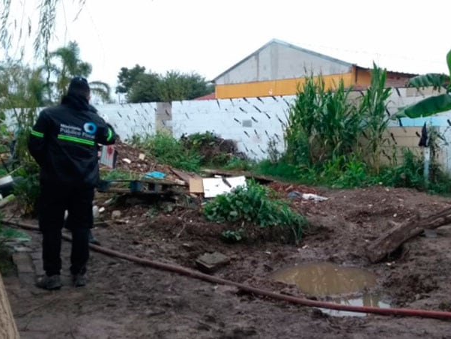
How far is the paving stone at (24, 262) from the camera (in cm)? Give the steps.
Edge pixels: (12, 254), (34, 272)
Actual size ~ 29.4 cm
Size in pixels = sqrt((34 - 12)**2 + (272 - 254)**2) = 28 px
Focal length ~ 500 px
Distance from the camera = focal length * actual size / size in pixels = 500 * 29.4 / 28 = 525.0 cm
